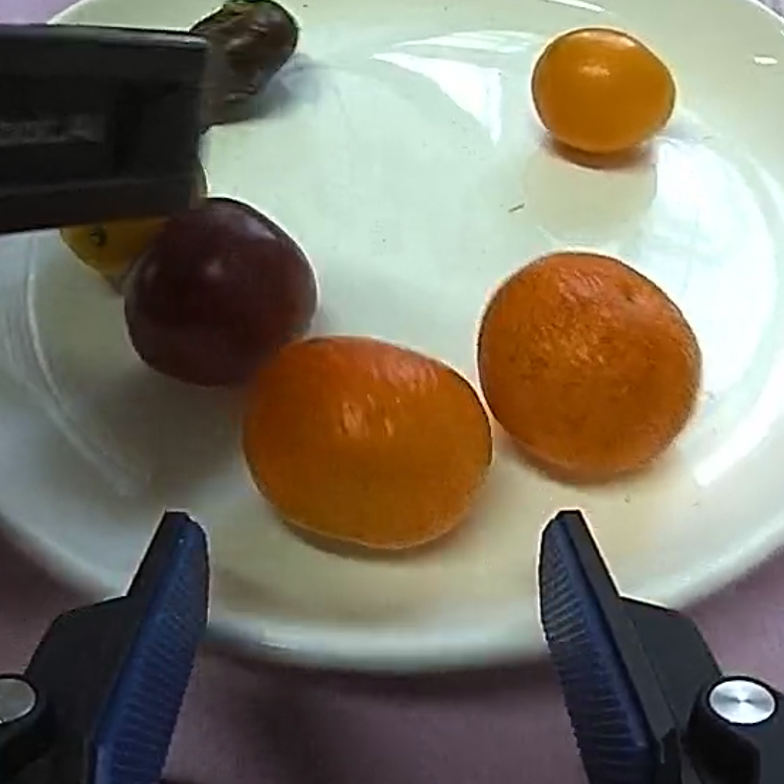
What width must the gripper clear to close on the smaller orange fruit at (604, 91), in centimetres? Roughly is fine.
About 4 cm

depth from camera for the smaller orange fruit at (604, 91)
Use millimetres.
About 219 mm

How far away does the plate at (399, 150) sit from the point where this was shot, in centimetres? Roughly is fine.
About 24 cm

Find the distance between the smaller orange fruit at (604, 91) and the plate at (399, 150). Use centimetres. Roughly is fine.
About 6 cm

